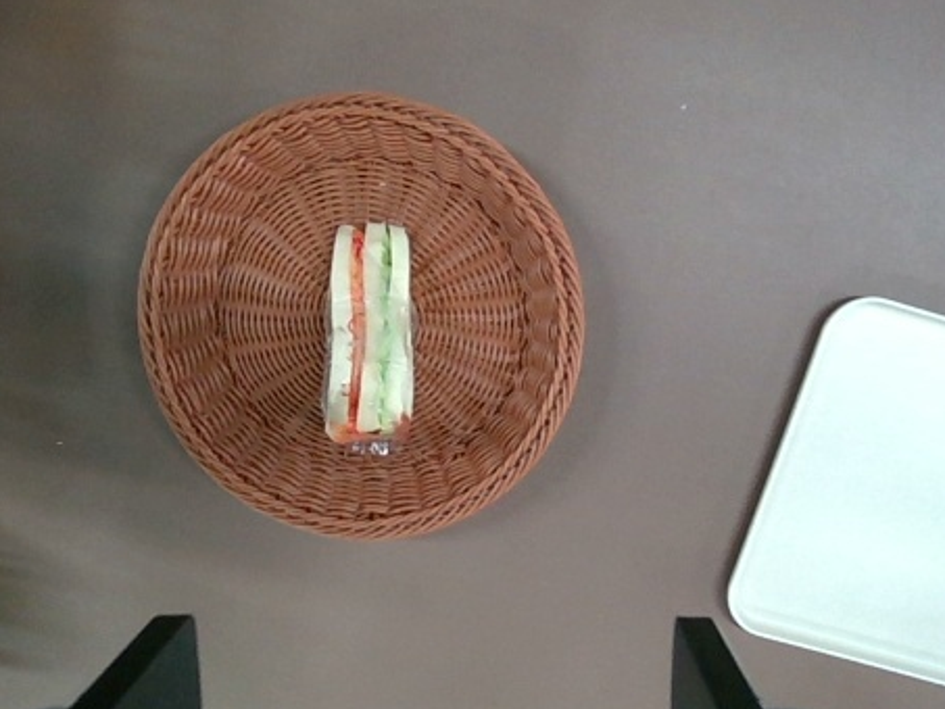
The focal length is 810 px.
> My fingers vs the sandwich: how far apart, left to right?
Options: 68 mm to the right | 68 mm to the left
68 mm to the left
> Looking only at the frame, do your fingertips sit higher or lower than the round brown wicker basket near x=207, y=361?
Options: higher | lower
lower
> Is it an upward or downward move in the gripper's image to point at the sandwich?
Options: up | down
up
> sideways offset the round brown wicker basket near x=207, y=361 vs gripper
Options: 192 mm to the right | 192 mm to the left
192 mm to the left
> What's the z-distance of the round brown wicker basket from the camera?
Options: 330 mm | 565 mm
565 mm
